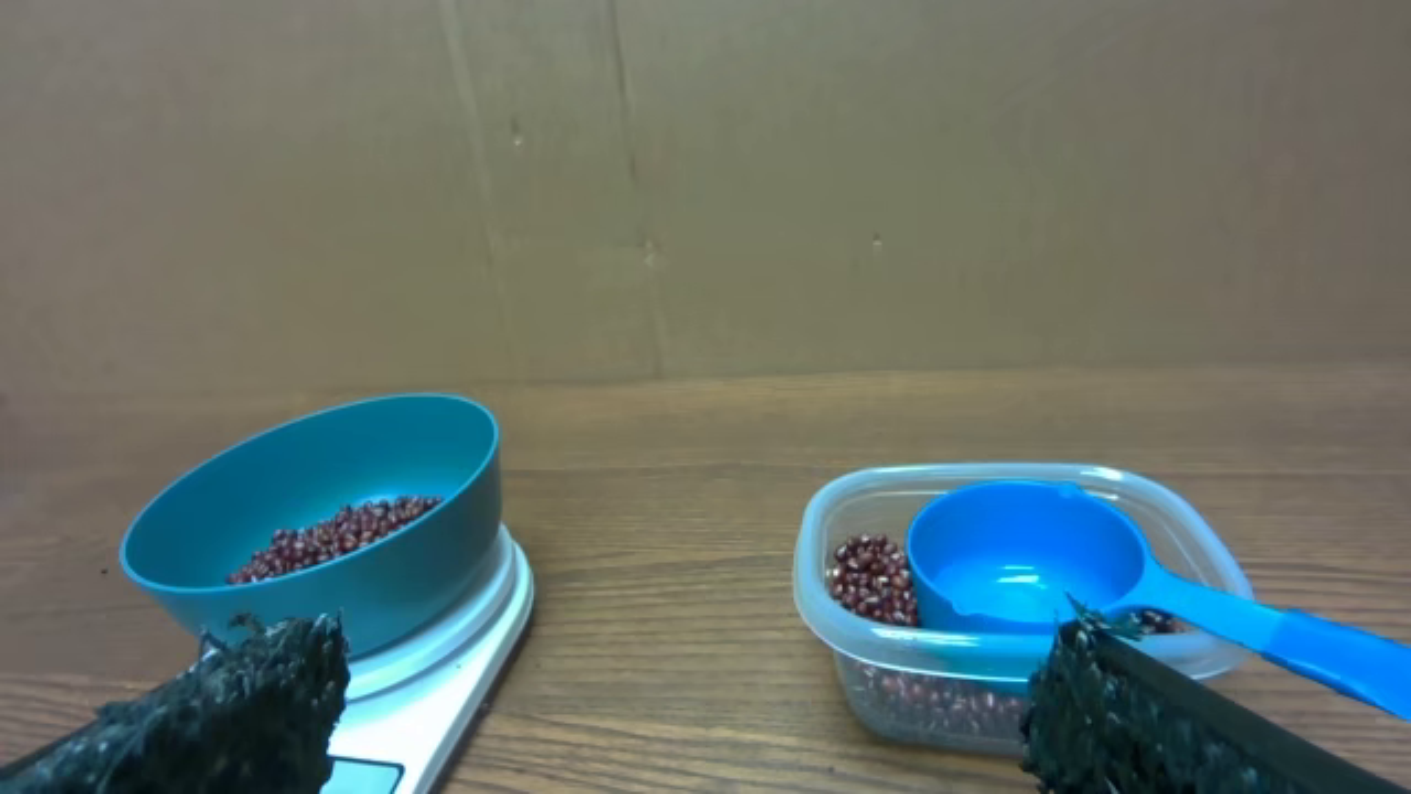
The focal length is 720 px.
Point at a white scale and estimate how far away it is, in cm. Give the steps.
Position in the image: (424, 682)
Edge pixels: (391, 646), (484, 701)
Span in pixels = √((484 - 391)² + (701 - 646)²) = 108 px
Real span ≈ 4.8 cm
Depth = focal length · real span / span in pixels = 720 · 4.8 / 108 = 32.0 cm
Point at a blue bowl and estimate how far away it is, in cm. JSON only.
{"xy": [384, 448], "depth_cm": 42.0}
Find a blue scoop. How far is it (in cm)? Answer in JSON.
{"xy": [1017, 543], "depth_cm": 31.9}
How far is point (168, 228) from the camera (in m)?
0.70
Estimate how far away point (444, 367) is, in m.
0.71
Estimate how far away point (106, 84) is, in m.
0.65
